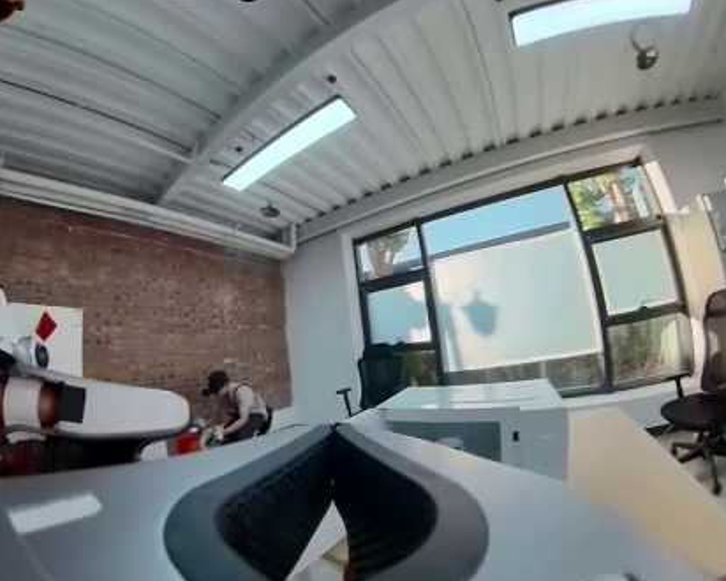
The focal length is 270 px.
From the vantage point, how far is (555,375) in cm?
238.9

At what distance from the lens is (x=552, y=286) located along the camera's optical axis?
2529 mm

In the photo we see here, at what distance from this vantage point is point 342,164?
2.651 metres

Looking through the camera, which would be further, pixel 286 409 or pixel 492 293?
pixel 286 409

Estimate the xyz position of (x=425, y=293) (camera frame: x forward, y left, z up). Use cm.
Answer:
(325.8, -77.2, -3.0)

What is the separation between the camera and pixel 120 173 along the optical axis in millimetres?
1925

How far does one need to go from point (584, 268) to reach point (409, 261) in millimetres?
2012

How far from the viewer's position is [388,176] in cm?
300.5

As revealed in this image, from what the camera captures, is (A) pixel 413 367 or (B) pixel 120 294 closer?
(B) pixel 120 294

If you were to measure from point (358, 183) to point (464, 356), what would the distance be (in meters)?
2.358

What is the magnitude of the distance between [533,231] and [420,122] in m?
1.682

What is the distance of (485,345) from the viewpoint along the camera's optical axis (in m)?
2.815

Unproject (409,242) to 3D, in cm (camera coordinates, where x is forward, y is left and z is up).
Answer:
(349.2, -61.9, 64.1)

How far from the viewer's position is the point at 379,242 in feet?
12.217

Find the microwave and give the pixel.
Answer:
(480, 428)

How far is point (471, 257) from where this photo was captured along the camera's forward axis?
3.033m

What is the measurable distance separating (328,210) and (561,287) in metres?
2.993

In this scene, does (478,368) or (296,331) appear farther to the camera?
(296,331)
